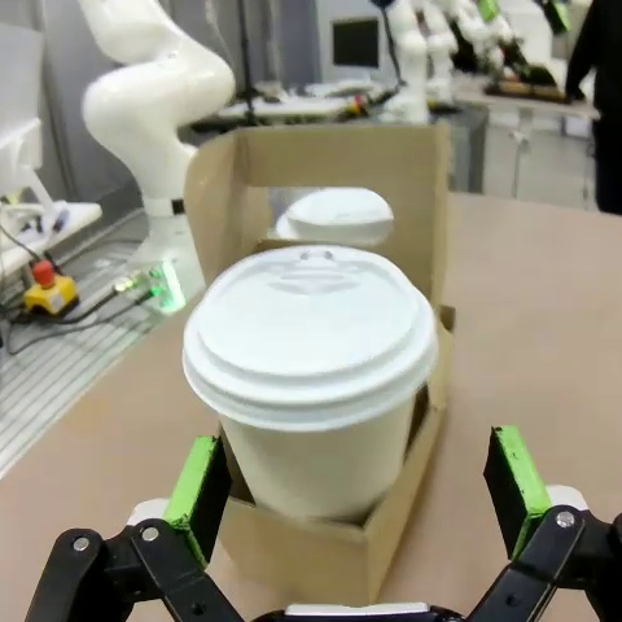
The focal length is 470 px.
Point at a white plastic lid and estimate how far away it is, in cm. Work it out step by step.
Location: (310, 337)
Edges: (184, 338), (436, 338)
Apparent size = 436 - 184 = 252 px
Physical size ≈ 8.4 cm
Depth = focal length × physical size / apparent size = 470 × 8.4 / 252 = 15.7 cm
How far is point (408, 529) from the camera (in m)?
0.27
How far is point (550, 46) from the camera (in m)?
4.60
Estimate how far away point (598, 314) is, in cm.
43.3
